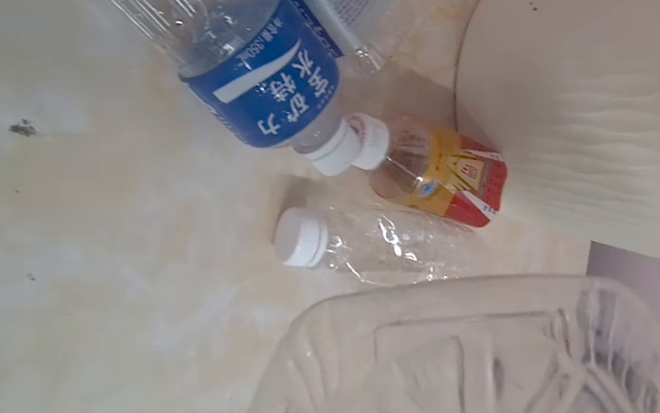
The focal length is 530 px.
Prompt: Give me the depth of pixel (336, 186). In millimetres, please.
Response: 366 mm

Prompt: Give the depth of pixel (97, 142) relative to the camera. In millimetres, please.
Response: 284 mm

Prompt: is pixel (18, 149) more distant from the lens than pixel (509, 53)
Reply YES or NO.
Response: NO

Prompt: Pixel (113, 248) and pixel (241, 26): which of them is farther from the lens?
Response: Pixel (113, 248)

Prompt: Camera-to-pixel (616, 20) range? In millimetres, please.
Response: 303 mm

